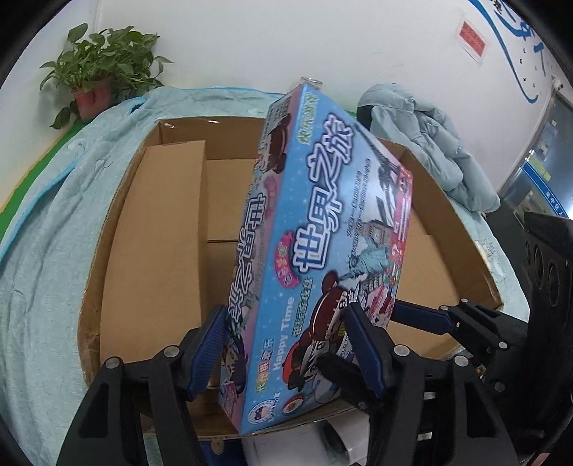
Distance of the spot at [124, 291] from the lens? Maybe 0.128 m.
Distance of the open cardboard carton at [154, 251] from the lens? Maybe 0.151 m.
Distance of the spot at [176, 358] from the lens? Maybe 0.067 m.
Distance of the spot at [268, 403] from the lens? Maybe 0.097 m.
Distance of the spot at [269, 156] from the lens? Maybe 0.094 m.
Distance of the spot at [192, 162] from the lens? Maybe 0.217 m.
